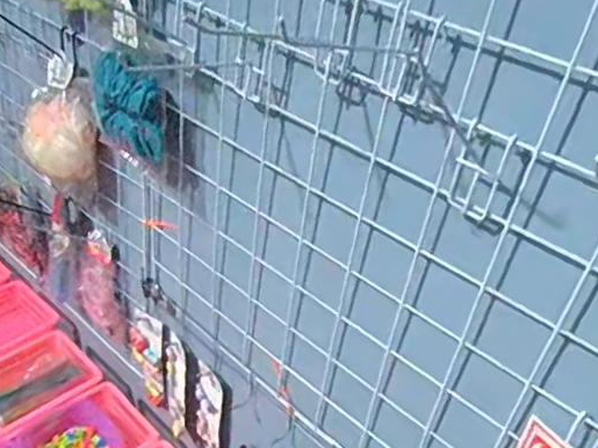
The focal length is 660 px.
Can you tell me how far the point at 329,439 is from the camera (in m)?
0.695

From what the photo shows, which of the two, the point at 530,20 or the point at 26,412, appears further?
the point at 26,412

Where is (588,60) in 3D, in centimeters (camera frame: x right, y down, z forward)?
(16.2, -9.2, 39.5)

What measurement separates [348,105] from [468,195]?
0.404ft

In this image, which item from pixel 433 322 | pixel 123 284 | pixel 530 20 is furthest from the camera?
pixel 123 284

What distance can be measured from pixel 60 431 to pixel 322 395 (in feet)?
1.407

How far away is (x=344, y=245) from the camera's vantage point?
57.6 centimetres

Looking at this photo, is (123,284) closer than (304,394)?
No

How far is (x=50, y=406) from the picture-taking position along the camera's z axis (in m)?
0.897

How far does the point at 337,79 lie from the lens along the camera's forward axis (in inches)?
20.24

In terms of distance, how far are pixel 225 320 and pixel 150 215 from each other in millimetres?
158

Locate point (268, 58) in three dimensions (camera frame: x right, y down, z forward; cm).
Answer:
(-2.6, -13.7, 55.2)

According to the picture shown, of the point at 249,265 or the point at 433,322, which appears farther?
the point at 249,265

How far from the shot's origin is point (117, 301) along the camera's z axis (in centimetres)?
89.0

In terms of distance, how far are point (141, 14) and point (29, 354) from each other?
2.033 ft

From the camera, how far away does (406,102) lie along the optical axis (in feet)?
1.570

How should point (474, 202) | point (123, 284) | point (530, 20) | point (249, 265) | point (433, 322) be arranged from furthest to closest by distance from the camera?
point (123, 284), point (249, 265), point (433, 322), point (474, 202), point (530, 20)

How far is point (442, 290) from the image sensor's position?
0.528 meters

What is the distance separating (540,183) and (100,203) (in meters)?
0.572

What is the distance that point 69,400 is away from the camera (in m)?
0.915

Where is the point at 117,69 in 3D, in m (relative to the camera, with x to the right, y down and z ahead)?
(-0.184, -0.157, 0.659)

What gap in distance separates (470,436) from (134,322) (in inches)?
19.09

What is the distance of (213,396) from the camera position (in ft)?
2.632
